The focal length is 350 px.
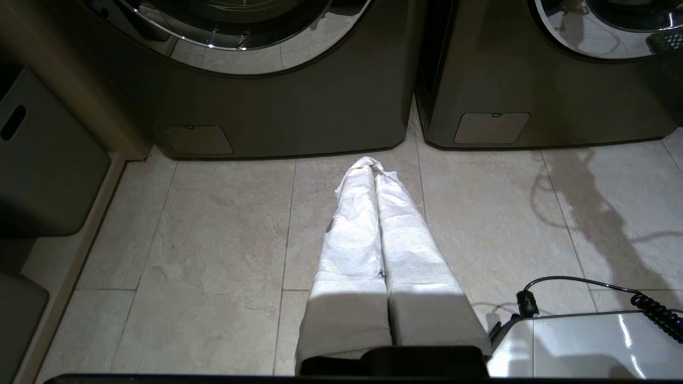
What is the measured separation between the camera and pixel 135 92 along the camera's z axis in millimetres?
764

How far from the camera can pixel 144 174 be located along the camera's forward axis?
98.4 cm

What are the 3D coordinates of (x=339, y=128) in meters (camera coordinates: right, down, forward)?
(-0.007, -0.173, 0.877)

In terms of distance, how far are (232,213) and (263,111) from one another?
28.0 cm

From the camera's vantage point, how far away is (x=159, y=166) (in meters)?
0.998

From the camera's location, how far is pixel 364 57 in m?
0.701

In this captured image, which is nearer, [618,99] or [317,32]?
[317,32]

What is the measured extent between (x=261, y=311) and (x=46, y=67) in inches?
26.55

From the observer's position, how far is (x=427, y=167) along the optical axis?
3.096 ft

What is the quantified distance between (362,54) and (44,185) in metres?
0.724

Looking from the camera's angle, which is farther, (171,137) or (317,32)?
(171,137)

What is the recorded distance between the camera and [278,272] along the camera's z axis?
813mm

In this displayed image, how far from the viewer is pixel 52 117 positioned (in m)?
0.739

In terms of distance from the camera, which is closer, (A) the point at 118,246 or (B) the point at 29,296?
(B) the point at 29,296

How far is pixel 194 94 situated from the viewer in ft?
2.513

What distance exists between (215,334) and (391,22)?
2.397 ft

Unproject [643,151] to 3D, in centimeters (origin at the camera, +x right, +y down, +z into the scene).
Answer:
(80.8, -12.1, 91.7)

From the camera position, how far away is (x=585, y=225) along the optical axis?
0.820m

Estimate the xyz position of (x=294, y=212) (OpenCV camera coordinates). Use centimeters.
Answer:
(-12.4, 4.0, 89.6)

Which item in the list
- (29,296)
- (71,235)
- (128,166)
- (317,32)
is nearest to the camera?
(317,32)

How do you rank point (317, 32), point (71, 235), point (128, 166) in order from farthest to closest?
point (128, 166)
point (71, 235)
point (317, 32)

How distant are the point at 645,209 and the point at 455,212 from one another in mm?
457

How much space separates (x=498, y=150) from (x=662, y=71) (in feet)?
1.194
